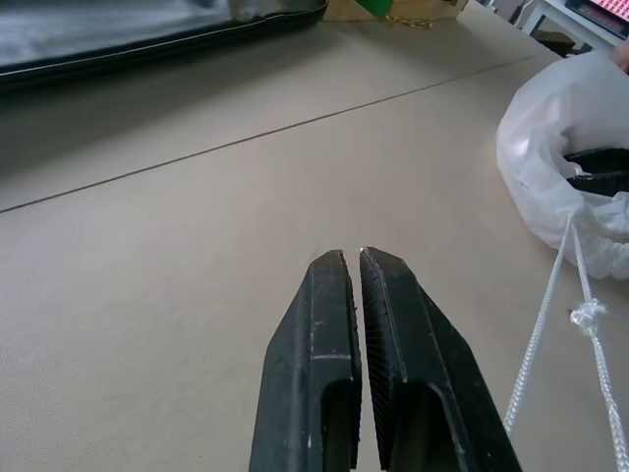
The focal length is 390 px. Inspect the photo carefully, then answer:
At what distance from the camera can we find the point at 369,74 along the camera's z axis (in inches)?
13.99

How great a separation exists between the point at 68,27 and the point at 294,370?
0.251 meters

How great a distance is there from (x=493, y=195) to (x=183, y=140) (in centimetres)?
22.2

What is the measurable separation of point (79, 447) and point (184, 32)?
243mm

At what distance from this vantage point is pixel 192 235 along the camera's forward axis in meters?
0.181

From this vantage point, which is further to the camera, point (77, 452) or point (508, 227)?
point (508, 227)

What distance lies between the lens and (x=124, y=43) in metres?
0.223

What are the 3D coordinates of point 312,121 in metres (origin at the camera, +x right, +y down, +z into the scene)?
(-0.003, -0.084, 0.277)

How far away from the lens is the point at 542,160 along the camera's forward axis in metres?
0.273

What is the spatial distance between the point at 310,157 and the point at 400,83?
0.564 feet

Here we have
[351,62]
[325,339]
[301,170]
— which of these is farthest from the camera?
[351,62]

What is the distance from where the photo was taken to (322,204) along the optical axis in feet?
0.738

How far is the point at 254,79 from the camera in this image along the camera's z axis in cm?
28.6

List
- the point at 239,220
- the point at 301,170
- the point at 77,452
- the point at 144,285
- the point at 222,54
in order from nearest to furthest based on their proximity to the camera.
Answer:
1. the point at 77,452
2. the point at 144,285
3. the point at 239,220
4. the point at 301,170
5. the point at 222,54

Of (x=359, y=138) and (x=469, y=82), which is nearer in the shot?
(x=359, y=138)

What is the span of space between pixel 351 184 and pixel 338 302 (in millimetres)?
180

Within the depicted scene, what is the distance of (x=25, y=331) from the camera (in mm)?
131

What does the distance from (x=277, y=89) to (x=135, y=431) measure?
24.0 centimetres

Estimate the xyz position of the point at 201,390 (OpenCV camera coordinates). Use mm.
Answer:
(-42, 55, 140)

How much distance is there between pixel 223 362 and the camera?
0.149 m

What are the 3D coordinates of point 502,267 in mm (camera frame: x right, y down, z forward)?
(114, 18, 237)

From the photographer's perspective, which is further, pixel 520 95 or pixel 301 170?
pixel 520 95

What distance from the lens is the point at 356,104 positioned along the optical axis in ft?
1.018
